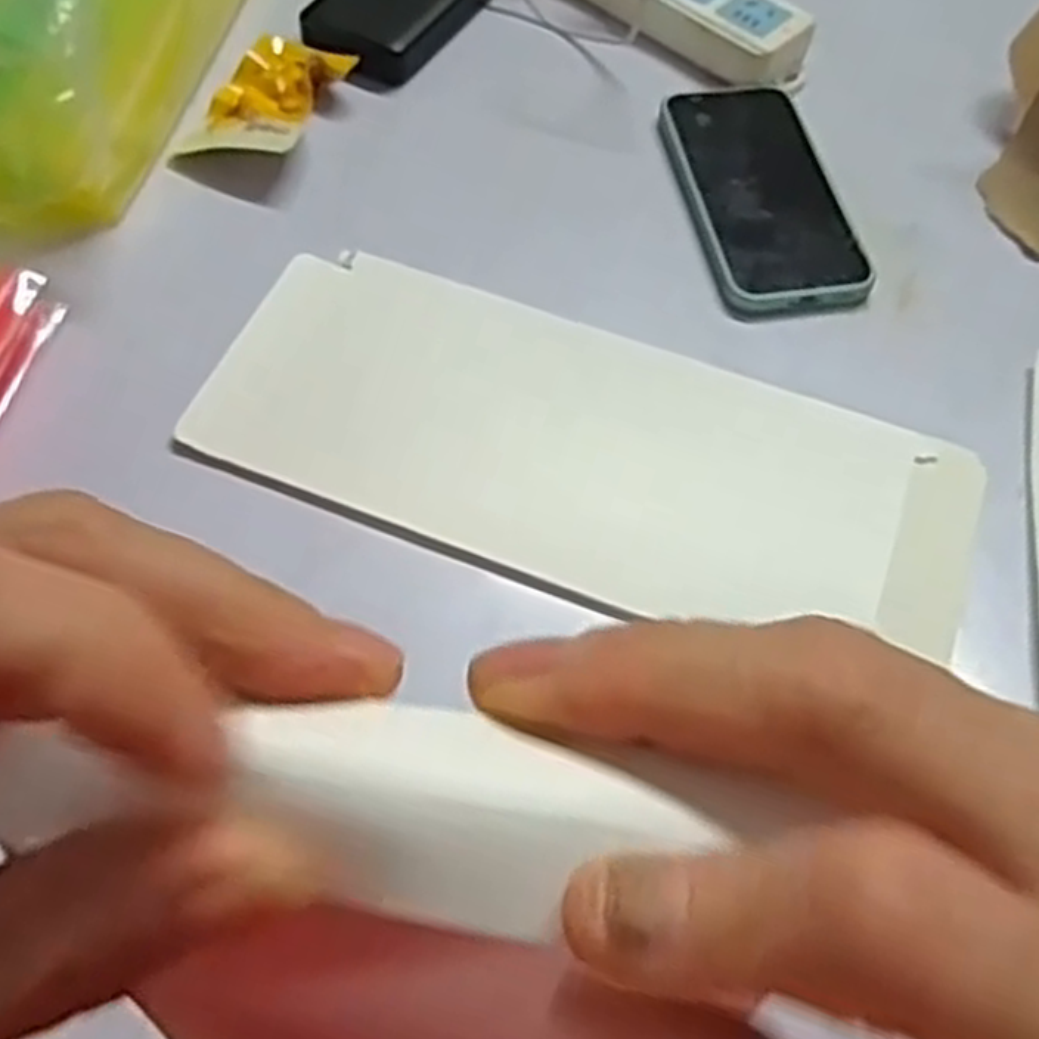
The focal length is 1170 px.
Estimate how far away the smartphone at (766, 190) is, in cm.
62.6
